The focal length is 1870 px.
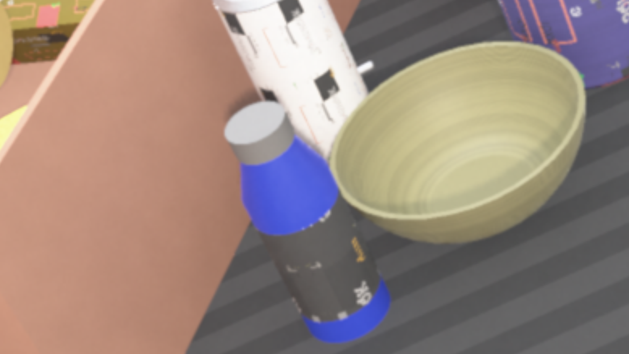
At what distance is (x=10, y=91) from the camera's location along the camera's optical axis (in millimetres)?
1225

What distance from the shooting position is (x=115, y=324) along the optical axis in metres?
0.909

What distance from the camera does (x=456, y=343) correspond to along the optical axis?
893 millimetres

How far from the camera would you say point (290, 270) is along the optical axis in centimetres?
89.8

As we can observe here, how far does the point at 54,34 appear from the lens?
1.190 meters

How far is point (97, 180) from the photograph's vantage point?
90.2 cm

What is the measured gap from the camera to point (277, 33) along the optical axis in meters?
0.945

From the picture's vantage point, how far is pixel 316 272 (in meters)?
0.895

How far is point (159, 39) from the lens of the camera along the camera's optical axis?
0.956 meters

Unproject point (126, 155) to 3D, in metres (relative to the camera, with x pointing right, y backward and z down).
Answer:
(-0.093, -0.925, -0.010)
